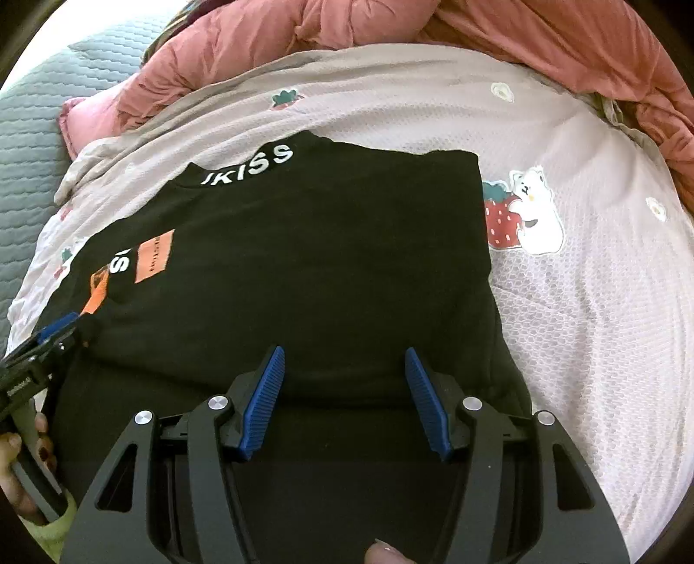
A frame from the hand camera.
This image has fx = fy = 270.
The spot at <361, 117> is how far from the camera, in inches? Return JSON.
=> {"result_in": 8.6}
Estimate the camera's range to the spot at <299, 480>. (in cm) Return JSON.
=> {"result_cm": 9.3}
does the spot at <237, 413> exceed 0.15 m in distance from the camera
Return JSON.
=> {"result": false}
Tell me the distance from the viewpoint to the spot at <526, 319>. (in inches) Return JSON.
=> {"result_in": 4.8}
